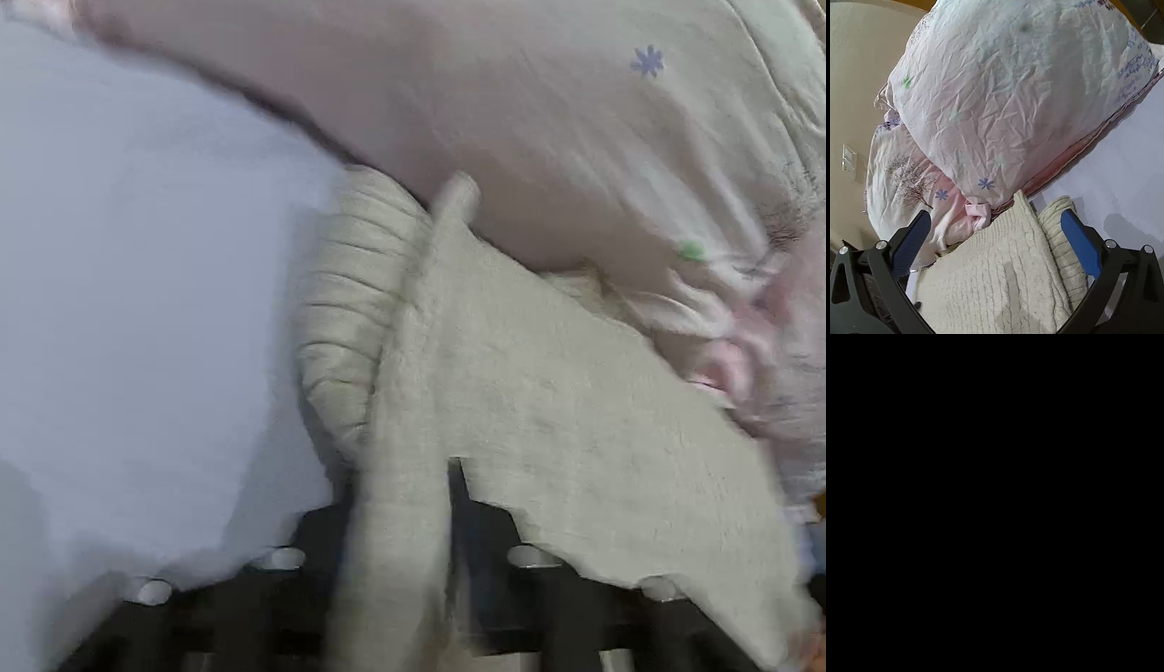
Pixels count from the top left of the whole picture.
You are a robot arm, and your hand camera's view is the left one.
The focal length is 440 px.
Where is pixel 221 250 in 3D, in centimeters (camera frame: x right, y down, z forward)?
(-6.3, -2.9, 13.4)

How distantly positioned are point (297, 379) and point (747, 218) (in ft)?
0.935

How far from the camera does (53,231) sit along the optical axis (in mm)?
101

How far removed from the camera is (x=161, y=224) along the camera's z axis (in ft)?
0.413

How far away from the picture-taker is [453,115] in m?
0.178

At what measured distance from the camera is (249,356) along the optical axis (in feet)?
0.396

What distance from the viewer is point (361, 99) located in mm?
177

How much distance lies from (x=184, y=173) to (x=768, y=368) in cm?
44.8

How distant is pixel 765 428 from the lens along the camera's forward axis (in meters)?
0.342

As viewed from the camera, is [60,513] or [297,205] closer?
[60,513]

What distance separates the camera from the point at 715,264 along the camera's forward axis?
237mm

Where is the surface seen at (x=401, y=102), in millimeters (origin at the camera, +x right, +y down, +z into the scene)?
(-5, -103, 176)

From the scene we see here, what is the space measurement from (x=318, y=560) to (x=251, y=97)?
0.201m

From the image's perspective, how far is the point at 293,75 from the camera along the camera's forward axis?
171 mm

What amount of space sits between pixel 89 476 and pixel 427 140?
182 mm

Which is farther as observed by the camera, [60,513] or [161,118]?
[161,118]

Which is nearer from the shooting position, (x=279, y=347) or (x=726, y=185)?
(x=279, y=347)
